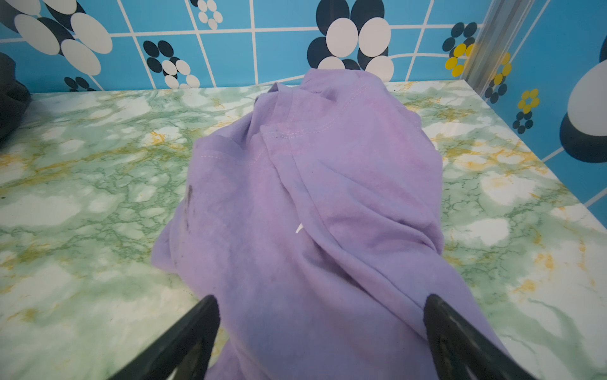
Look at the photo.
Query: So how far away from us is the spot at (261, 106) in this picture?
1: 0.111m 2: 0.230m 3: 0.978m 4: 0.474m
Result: 2
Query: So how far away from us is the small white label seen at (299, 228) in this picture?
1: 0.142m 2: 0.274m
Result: 1
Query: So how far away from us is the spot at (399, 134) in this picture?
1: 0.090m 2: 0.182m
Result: 2
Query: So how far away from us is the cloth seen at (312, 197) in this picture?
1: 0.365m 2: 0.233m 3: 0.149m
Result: 3
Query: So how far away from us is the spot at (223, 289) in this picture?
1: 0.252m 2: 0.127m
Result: 2
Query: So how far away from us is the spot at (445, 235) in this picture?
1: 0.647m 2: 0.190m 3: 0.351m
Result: 2
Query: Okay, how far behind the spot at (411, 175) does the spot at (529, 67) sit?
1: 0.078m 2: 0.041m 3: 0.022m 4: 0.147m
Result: 4
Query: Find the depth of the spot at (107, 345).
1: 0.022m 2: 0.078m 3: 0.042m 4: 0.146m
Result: 4
